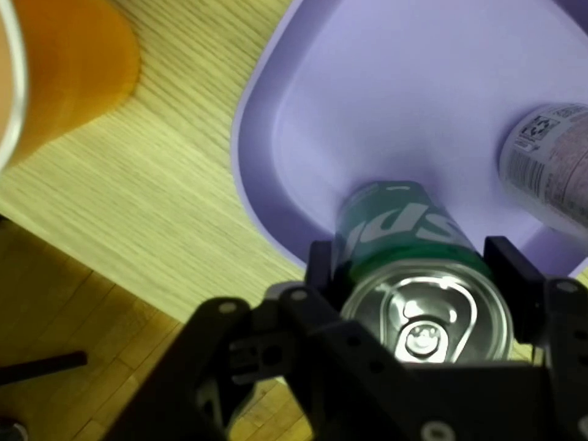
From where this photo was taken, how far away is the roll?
Roll not visible
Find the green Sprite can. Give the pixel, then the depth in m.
401,224, 0.16 m
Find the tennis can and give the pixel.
Not in the image
